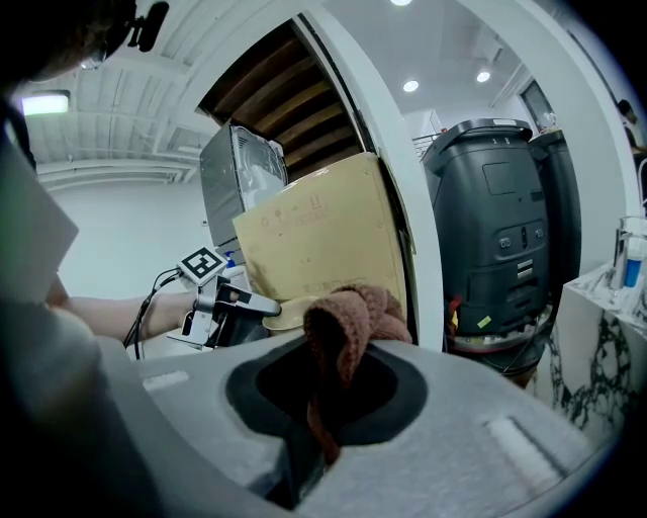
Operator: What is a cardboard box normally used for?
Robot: It is used for packing, storing or shipping things.
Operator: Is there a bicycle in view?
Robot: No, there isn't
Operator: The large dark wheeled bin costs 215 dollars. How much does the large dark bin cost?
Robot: The large dark bin costs 215 dollars.
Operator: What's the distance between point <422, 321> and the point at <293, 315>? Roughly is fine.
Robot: 51 cm
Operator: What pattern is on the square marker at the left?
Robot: Black and white blocks
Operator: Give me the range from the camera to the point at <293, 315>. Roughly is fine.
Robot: 27 cm
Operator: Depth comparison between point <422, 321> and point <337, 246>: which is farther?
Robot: point <422, 321>
